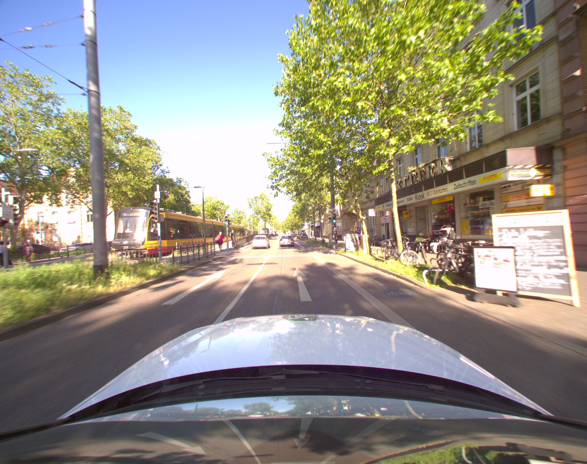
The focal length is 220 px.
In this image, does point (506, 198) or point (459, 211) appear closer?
point (506, 198)

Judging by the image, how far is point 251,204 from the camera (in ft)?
155

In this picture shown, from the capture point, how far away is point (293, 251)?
19.2 metres

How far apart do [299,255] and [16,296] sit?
41.0 feet

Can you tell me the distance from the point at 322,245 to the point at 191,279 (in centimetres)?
1835

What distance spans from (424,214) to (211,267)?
51.2ft

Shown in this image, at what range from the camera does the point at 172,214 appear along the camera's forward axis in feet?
55.4

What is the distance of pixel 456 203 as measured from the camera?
12.8m

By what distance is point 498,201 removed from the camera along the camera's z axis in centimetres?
1036

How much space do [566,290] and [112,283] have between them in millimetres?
11081

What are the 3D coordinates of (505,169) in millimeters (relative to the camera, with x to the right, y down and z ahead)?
(7750, -2247, 8185)

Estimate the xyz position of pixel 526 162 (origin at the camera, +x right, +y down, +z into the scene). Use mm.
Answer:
(8481, -2485, 8146)

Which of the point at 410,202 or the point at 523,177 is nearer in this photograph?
the point at 523,177

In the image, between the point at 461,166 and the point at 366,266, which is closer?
the point at 366,266

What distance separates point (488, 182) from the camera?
29.1 ft

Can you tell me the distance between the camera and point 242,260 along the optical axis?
1304 cm

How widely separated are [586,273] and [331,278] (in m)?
7.11

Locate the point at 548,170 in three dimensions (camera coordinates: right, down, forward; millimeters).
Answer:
(9355, -2208, 8184)

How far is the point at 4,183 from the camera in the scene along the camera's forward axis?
2449 centimetres

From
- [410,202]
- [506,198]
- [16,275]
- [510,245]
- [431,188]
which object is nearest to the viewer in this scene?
[510,245]

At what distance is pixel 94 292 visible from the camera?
5242mm

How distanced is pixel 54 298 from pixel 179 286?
2.49 meters

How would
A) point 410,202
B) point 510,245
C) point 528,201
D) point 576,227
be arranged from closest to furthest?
point 510,245, point 576,227, point 528,201, point 410,202
